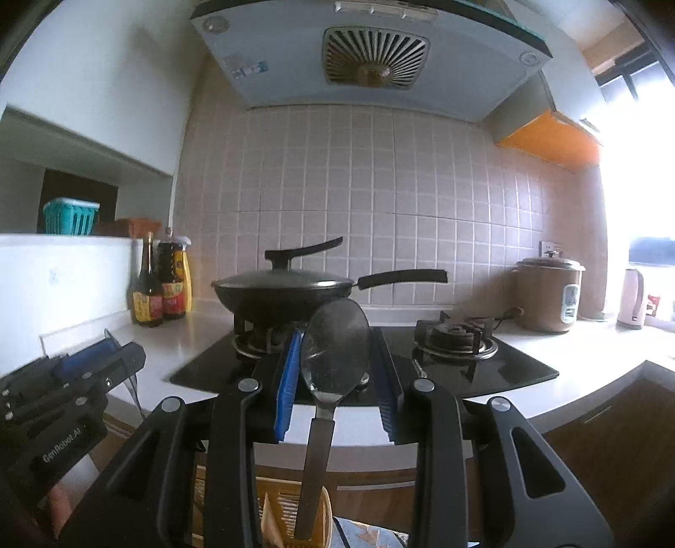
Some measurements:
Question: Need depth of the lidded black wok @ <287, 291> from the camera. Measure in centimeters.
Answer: 43.6 cm.

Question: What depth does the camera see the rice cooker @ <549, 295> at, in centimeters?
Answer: 61.7 cm.

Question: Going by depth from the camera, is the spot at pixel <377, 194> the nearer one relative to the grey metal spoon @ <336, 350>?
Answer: No.

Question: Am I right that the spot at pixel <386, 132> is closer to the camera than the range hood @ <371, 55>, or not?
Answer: No.

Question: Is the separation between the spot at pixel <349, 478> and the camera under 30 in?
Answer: Yes.

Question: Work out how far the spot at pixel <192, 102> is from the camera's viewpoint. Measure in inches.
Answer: 30.3 in.

